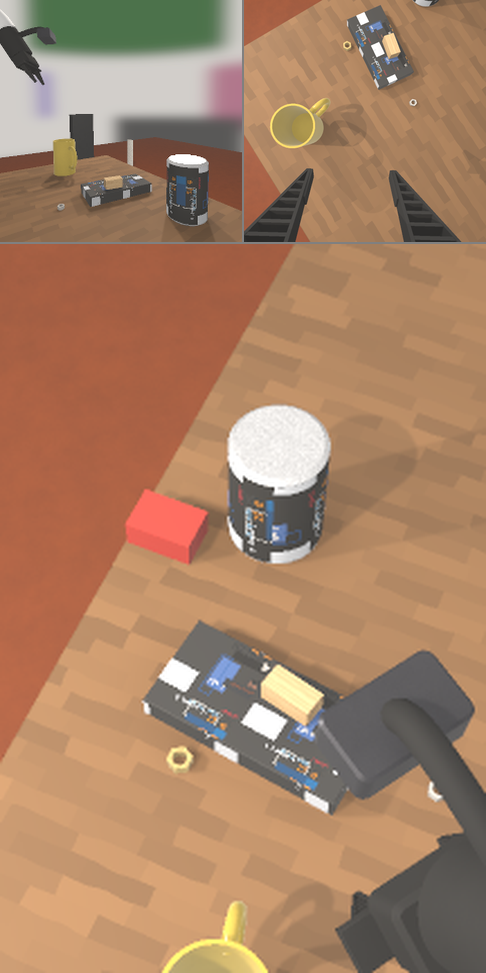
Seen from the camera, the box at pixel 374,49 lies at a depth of thirty-eight centimetres.
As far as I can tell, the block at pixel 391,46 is thirty-six centimetres from the camera.
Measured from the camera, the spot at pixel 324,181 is thirty-seven centimetres away.
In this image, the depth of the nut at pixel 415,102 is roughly forty centimetres.
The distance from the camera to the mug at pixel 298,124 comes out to thirty-seven centimetres.
